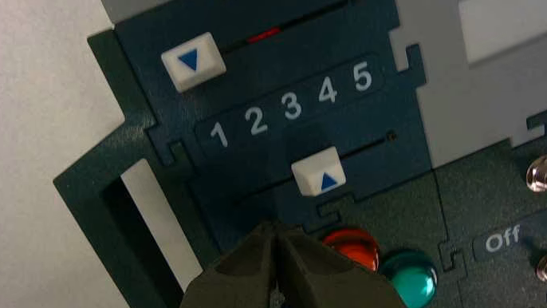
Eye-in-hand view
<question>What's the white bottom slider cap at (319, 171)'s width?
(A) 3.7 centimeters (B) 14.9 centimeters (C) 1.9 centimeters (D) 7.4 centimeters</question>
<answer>C</answer>
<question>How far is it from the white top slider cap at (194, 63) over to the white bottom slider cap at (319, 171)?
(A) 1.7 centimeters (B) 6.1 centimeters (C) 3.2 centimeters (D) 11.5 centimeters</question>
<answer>B</answer>
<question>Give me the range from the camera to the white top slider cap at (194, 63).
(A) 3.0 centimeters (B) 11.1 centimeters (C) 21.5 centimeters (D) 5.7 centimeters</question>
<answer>B</answer>
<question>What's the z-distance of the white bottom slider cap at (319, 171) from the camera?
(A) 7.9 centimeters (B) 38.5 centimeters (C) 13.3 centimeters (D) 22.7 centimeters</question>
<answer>C</answer>
